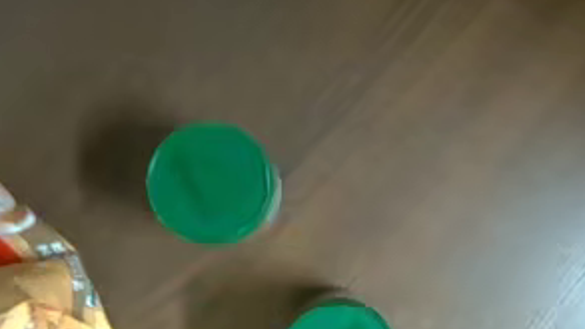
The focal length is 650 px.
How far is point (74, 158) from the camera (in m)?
0.43
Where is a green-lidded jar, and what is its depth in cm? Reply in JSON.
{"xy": [212, 172], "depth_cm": 34.6}
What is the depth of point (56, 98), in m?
0.43
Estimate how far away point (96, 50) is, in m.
0.44
